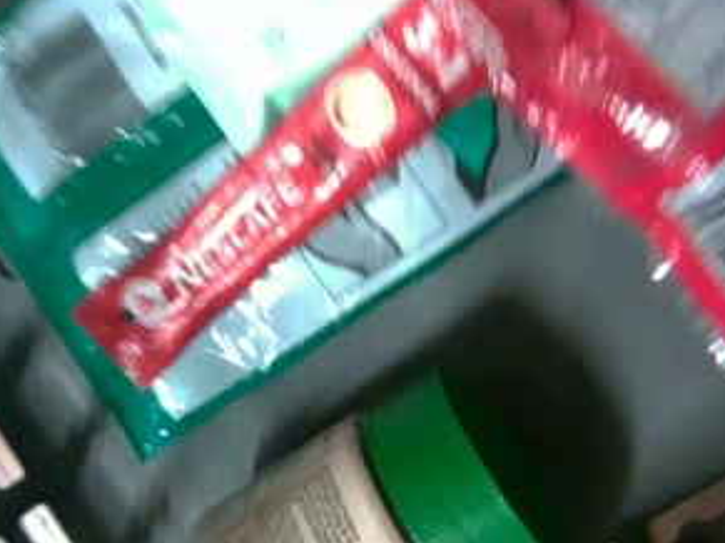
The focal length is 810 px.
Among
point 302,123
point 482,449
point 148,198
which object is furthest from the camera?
point 148,198

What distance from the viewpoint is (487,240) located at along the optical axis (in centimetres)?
23.5

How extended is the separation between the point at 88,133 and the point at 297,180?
69 mm

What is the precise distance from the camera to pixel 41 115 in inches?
9.37

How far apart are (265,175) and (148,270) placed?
47mm

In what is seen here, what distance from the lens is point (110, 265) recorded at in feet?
0.79

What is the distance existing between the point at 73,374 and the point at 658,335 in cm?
17.4

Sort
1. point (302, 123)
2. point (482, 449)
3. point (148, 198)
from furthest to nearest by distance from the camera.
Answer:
point (148, 198) > point (302, 123) > point (482, 449)

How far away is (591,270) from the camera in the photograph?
0.763ft

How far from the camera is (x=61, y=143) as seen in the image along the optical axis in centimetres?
23.8

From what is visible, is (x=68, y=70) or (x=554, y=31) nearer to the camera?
(x=554, y=31)

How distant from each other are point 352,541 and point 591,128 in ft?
0.38

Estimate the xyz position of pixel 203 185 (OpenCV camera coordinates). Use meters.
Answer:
(-0.047, -0.025, 0.233)

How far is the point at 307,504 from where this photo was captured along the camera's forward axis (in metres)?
0.19

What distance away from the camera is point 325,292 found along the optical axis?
0.763ft

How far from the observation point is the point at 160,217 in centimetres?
23.6

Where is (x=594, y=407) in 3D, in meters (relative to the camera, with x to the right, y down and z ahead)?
(0.064, 0.038, 0.236)

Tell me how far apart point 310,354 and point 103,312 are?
2.52 inches

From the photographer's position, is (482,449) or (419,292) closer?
(482,449)

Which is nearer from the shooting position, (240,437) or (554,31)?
(554,31)

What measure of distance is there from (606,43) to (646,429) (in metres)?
0.11

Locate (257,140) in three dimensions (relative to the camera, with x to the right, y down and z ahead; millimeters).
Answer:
(-29, -36, 222)

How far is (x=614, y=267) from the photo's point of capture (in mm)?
232
